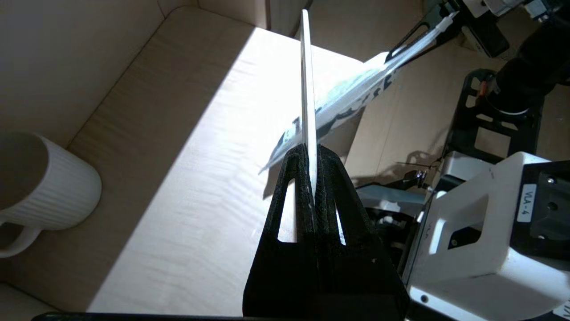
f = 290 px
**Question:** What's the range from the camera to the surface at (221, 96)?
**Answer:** 17.1 in.

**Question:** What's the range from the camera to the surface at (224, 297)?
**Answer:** 13.2 in.

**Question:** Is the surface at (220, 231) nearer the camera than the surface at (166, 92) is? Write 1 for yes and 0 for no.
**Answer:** 1

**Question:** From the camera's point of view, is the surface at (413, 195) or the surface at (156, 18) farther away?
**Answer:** The surface at (413, 195).

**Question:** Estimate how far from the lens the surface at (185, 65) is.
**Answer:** 17.9 in.

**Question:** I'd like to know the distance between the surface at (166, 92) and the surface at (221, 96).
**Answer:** 3.3 in.

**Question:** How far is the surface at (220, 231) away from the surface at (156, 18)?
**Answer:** 14.4 in.

